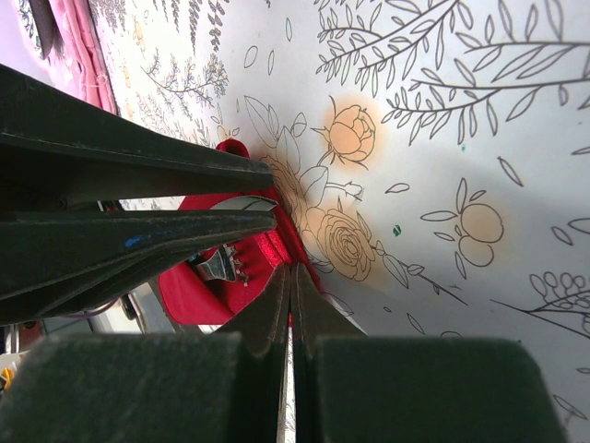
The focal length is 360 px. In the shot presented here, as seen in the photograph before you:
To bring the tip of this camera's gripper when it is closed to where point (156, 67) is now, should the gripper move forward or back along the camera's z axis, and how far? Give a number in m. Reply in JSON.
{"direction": "forward", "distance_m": 0.068}

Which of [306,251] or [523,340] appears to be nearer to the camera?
[523,340]

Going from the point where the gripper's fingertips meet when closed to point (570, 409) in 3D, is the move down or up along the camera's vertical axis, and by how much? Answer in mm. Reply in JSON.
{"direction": "down", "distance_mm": 23}

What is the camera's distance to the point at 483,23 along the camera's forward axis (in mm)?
69

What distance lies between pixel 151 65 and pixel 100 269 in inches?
6.40

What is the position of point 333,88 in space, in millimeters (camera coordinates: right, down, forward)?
(11, -40, 106)

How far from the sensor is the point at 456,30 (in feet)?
0.240

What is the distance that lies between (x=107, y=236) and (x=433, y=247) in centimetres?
8.4

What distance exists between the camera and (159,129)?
0.253 m

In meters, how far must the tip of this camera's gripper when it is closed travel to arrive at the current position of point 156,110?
0.165

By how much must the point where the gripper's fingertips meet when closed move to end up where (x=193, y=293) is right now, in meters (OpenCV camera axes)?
(-0.062, 0.023, 0.075)

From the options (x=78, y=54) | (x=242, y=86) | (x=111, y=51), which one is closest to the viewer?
(x=242, y=86)

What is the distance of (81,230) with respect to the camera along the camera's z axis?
0.085 metres

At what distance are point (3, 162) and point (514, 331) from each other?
0.129 meters

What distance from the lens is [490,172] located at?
0.078 meters

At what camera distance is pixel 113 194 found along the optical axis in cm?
12.0

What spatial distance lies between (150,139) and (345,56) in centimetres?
5.8

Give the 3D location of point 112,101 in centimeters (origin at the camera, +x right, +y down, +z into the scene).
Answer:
(-16.8, -11.4, 32.9)

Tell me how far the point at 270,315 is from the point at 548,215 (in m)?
0.065

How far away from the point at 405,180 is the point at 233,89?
0.091m

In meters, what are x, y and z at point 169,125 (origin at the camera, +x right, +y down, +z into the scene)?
(-0.081, -0.065, 0.233)

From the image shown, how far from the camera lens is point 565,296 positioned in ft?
0.242

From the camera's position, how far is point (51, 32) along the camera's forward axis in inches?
16.22

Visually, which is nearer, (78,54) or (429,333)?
(429,333)

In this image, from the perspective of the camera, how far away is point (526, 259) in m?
0.078

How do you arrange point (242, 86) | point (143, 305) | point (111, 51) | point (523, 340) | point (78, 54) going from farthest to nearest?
point (143, 305) > point (78, 54) > point (111, 51) > point (242, 86) > point (523, 340)

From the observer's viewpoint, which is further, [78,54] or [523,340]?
[78,54]
